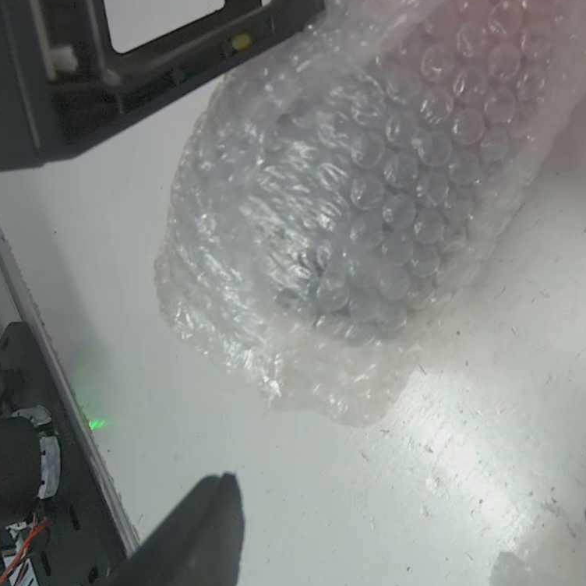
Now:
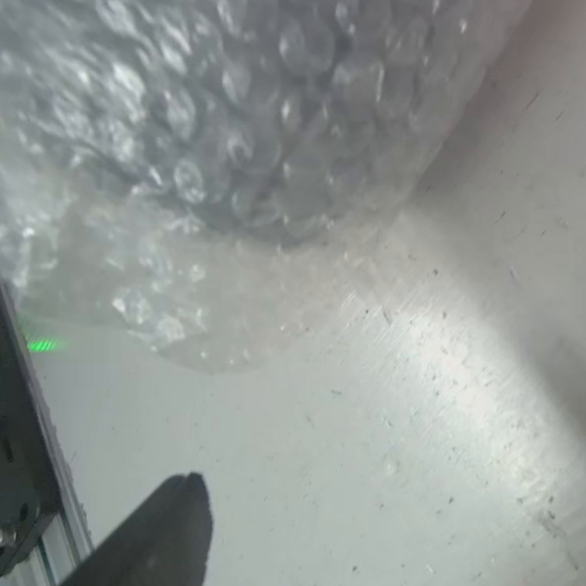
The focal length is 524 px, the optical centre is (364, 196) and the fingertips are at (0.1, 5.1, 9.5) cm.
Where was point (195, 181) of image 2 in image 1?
[330, 294]
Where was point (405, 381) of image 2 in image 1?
[440, 416]
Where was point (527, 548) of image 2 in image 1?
[539, 528]
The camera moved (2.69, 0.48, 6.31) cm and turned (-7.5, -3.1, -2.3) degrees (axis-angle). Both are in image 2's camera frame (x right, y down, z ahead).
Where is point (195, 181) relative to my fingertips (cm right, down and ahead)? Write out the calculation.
Same point in image 1: (330, 294)
Lens distortion: small
Corrected for the turn = (330, 294) rotated by (7.5, 3.1, 2.3) degrees = (356, 223)
Disparity in x = 356 - 195 = 161 px
Pixels from centre = 356 - 364 = -8 px
Depth = (focal length * move right - pixels from centre * move ahead) / disparity = (524 * 2.69 - (-8) * 6.31) / 161 = (1409.56 - (-50.48)) / 161 = 1460.04 / 161 = 9.1 cm
Right of the camera = (x - centre x) * depth / focal length = (195 - 364) * 9.1 / 524 = -2.9 cm
Down from the camera = (y - centre y) * depth / focal length = (181 - 196) * 9.1 / 524 = -0.3 cm
Offset = (right, down, depth) - fingertips = (-2.9, -0.3, 9.1) - (0.1, 5.1, 9.5) = (-3.0, -5.4, -0.4) cm
Is that point where the fingertips would close? no
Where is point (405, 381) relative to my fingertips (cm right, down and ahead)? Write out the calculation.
Same point in image 1: (440, 416)
Lens distortion: small
Corrected for the turn = (440, 416) rotated by (7.5, 3.1, 2.3) degrees = (458, 344)
Disparity in x = 458 - 405 = 53 px
Pixels from centre = 458 - 364 = 94 px
Depth = (focal length * move right - pixels from centre * move ahead) / disparity = (524 * 2.69 - 94 * 6.31) / 53 = (1409.56 - 593.14) / 53 = 816.42 / 53 = 15.4 cm
Right of the camera ≈ 1.2 cm
Down from the camera ≈ 5.1 cm
Offset = (right, down, depth) - fingertips = (1.2, 5.1, 15.4) - (0.1, 5.1, 9.5) = (1.1, 0.0, 5.9) cm
Is that point where the fingertips would close? no
